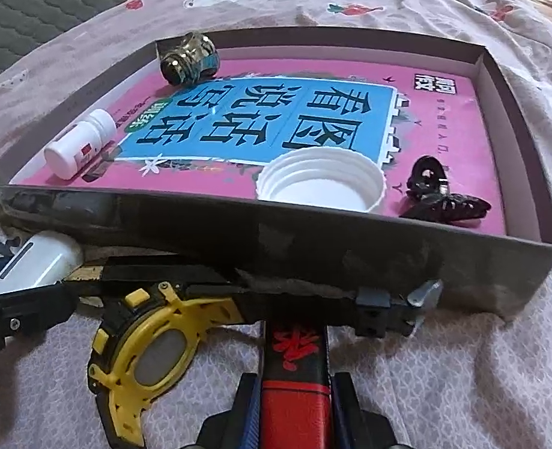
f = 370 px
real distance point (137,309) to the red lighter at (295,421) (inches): 2.3
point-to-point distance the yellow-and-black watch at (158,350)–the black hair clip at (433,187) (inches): 4.7
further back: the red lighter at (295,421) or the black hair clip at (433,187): black hair clip
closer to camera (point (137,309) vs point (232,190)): point (137,309)
